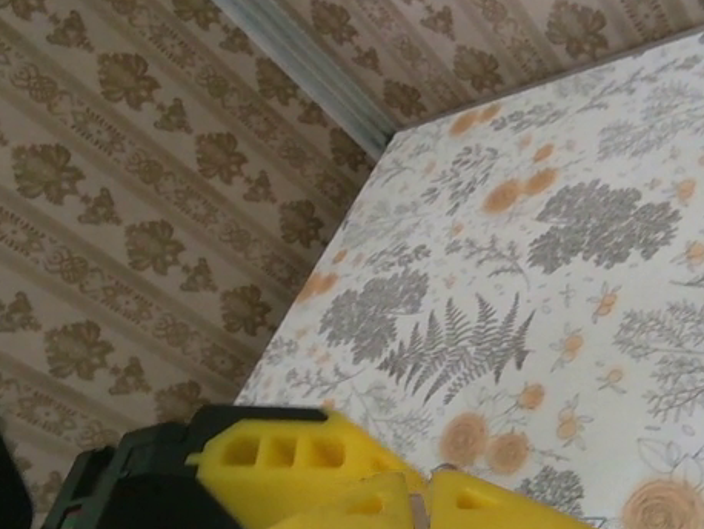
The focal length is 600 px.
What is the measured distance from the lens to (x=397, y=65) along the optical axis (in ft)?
2.544

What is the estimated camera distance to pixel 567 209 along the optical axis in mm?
465

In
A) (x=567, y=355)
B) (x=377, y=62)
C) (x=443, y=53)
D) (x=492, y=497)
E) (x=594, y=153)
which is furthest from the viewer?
(x=377, y=62)

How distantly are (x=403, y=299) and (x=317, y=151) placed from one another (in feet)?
1.195

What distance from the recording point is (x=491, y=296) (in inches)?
18.58

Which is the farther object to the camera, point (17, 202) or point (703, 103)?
point (17, 202)

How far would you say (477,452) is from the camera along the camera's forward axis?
385mm

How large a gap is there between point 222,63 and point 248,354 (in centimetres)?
37.2

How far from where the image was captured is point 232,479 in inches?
6.34

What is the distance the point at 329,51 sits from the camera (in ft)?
2.695

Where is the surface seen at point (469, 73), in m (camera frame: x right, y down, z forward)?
(0.143, -0.231, 0.717)

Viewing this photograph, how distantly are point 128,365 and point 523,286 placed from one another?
47.6 cm

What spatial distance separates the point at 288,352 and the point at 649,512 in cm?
44.4

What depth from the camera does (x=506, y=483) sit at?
1.163ft

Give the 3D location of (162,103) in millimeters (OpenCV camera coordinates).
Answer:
(-225, -191, 742)

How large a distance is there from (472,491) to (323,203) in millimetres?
788

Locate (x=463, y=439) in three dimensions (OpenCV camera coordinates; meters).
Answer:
(0.076, 0.119, 0.402)

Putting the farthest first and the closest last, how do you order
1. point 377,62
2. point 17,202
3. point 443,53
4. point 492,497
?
point 377,62 > point 443,53 > point 17,202 > point 492,497

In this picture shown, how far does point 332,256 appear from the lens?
2.415 feet

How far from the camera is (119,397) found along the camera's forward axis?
704 mm

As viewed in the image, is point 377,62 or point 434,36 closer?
point 434,36

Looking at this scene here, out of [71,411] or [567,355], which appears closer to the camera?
[567,355]

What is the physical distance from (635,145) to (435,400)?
0.825 feet
